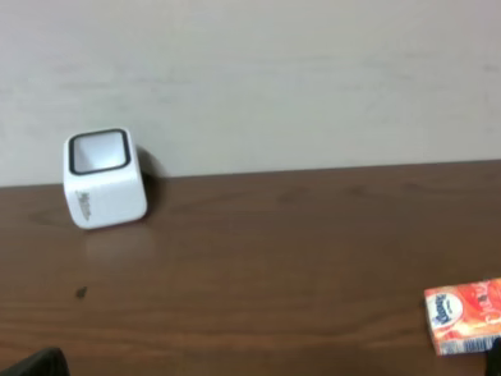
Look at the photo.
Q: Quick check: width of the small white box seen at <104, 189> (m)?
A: 0.086 metres
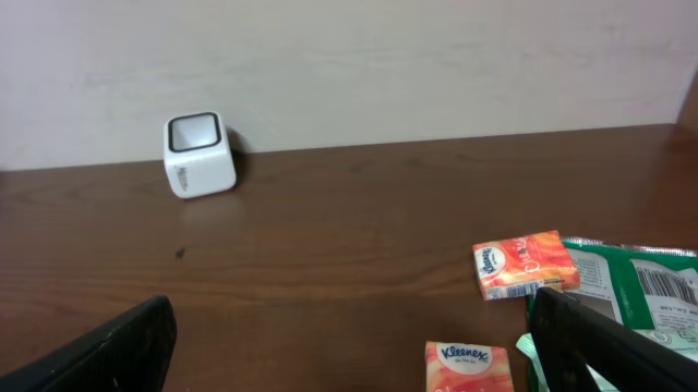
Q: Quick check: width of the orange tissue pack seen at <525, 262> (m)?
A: 0.050 metres
